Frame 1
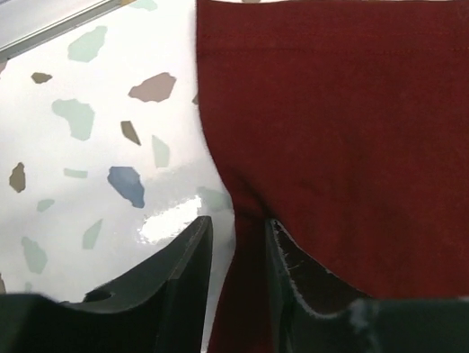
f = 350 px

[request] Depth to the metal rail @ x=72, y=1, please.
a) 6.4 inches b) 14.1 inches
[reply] a)
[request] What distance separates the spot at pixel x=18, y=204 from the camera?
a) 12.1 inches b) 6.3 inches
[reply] b)
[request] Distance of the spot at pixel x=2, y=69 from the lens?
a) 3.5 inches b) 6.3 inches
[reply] b)
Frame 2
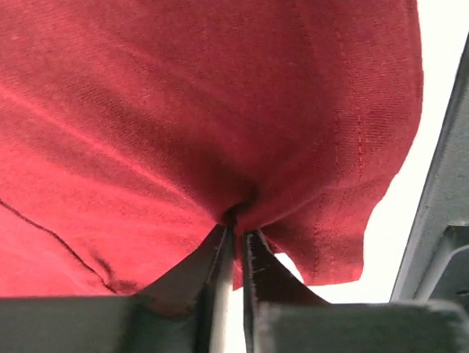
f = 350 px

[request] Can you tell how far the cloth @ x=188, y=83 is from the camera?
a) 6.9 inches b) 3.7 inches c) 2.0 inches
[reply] b)
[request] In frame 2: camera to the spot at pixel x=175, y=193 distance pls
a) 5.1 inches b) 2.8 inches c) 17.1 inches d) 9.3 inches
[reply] a)
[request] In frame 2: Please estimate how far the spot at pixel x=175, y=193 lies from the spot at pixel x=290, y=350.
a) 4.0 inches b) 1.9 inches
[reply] a)
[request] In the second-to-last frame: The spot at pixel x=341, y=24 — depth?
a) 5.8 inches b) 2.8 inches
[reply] a)
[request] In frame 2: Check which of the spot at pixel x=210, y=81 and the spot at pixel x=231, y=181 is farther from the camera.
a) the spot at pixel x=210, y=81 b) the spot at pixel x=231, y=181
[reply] b)
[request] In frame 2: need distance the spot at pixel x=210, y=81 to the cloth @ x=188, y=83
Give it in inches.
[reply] 0.2 inches
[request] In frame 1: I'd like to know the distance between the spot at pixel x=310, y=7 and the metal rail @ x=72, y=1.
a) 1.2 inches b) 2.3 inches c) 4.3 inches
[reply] c)
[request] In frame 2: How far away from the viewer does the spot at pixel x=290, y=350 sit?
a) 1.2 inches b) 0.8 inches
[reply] a)
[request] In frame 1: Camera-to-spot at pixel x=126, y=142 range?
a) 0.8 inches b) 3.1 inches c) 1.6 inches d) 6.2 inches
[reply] d)
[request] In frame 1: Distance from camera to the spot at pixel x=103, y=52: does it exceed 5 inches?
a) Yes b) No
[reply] a)
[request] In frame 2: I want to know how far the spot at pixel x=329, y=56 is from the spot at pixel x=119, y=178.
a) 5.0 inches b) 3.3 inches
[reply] b)
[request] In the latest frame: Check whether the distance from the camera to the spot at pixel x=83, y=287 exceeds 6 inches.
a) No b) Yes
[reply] b)
